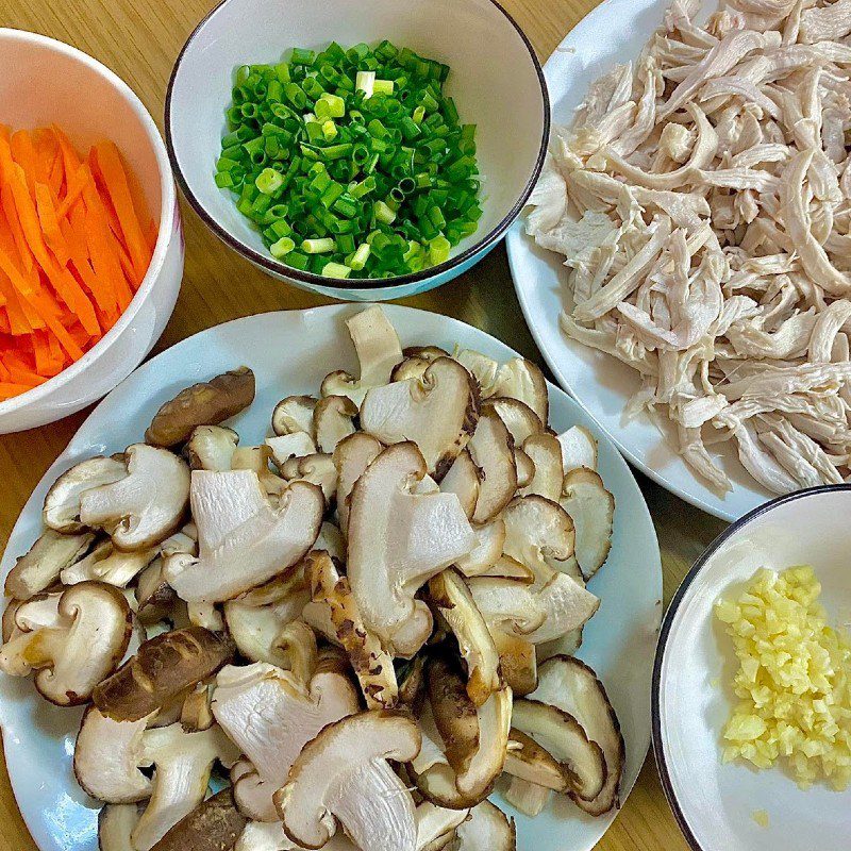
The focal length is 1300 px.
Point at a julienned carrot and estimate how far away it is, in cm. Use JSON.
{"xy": [122, 204], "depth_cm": 40.3}
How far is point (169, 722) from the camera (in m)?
0.373
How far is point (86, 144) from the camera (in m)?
0.416
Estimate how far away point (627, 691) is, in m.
0.391
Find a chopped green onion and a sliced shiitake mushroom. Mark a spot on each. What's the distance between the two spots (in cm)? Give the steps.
Chopped green onion: at (351, 160), depth ~ 41.2 cm
Sliced shiitake mushroom: at (591, 716), depth ~ 38.1 cm
Offset across the image ~ 18.4 cm
Depth offset = 41.2 - 38.1 = 3.1 cm
Distance = sqrt(offset across the image**2 + depth offset**2) = sqrt(18.4**2 + 3.1**2) = 18.7 cm
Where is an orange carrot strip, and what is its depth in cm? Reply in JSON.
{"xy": [46, 262], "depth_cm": 38.9}
